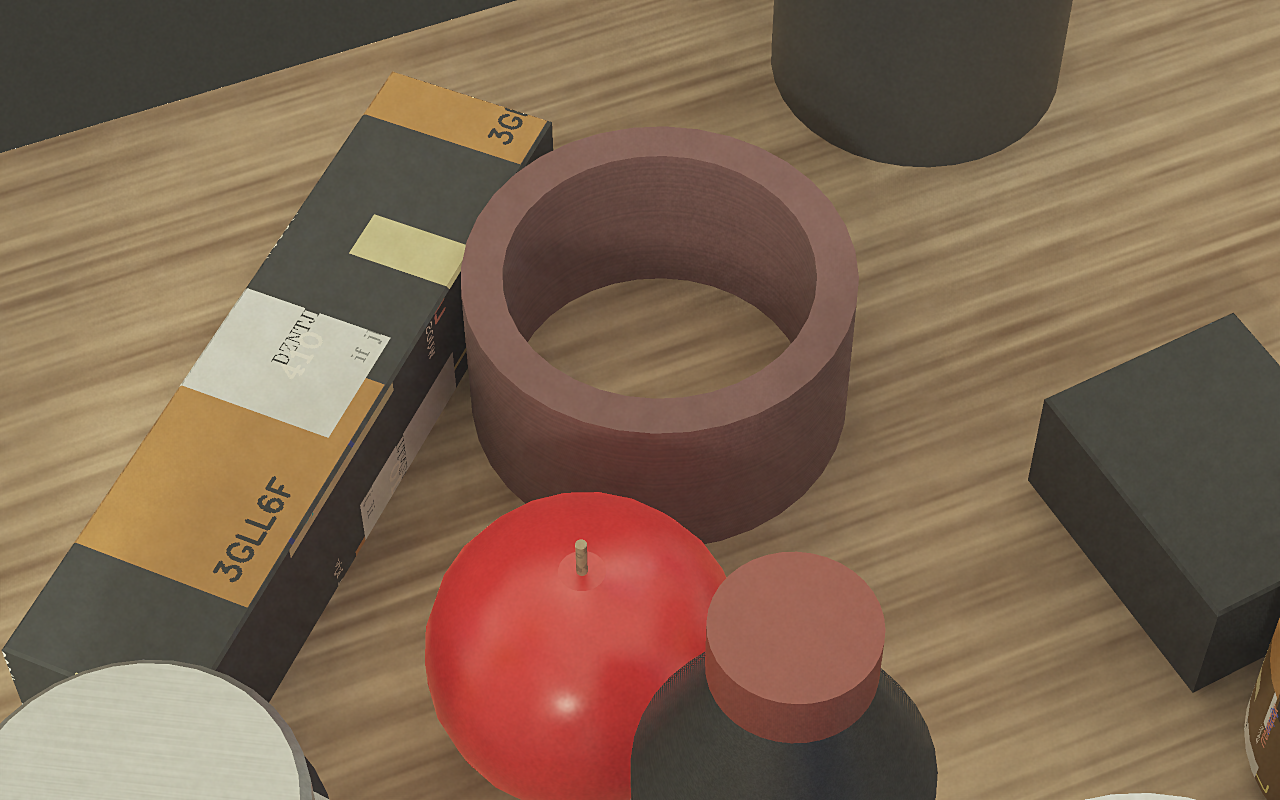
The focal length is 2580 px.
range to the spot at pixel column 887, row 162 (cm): 70.7
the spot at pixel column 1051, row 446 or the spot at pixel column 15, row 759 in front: spot at pixel column 15, row 759
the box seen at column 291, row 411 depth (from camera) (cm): 60.7
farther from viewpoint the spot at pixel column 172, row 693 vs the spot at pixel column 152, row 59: spot at pixel column 152, row 59
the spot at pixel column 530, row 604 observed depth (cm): 54.6
